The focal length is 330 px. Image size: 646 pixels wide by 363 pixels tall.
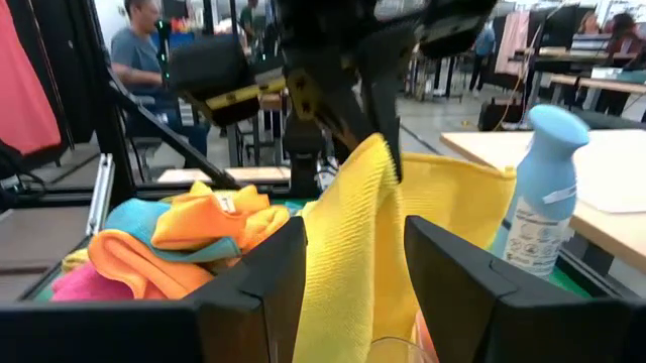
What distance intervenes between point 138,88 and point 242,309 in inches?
89.68

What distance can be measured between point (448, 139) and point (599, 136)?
49.9cm

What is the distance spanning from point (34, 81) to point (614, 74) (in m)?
5.29

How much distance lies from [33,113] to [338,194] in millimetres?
3980

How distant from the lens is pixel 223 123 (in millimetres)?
214

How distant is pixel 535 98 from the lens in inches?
141.77

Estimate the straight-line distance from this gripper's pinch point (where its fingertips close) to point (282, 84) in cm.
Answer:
12.6

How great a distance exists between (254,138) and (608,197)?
283.3cm

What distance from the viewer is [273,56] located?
0.629 ft

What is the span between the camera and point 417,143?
11.573ft

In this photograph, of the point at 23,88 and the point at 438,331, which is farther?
the point at 23,88

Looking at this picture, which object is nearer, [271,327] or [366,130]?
[271,327]

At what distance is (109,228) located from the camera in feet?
1.10

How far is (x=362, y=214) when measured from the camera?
13.7cm

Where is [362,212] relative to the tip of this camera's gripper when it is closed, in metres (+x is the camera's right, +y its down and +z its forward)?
(0.006, -0.005, 0.028)

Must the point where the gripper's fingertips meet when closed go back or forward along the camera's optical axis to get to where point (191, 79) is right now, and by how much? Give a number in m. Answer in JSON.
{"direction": "forward", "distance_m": 0.064}

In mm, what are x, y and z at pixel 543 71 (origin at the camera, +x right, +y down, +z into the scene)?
(2309, -1141, 3399)

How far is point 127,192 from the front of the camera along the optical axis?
641 mm

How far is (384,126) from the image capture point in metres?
0.18

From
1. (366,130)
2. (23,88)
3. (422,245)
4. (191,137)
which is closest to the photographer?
(422,245)

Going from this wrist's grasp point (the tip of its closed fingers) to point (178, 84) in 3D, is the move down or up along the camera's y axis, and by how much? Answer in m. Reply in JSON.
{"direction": "up", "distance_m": 0.070}

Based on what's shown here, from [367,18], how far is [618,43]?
4215 millimetres

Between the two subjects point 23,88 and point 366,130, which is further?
point 23,88

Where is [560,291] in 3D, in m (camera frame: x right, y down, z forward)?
(0.044, 0.021, 0.060)

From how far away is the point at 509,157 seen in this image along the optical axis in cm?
84.0

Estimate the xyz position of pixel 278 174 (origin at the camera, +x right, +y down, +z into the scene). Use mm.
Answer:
(-104, -12, 766)

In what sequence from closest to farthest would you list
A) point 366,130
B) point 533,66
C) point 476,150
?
point 366,130
point 476,150
point 533,66
